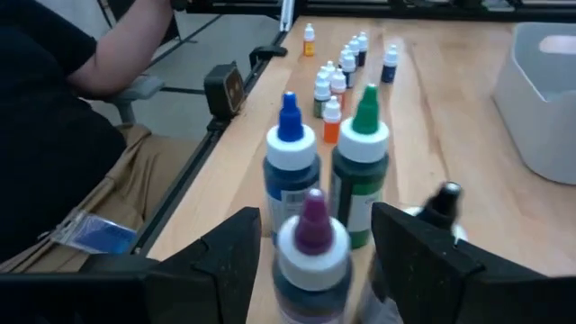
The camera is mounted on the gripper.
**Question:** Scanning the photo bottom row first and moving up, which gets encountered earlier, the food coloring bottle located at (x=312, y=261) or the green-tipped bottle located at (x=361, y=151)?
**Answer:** the food coloring bottle

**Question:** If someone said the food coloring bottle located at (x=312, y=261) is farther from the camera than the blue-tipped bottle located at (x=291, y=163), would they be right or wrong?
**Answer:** wrong

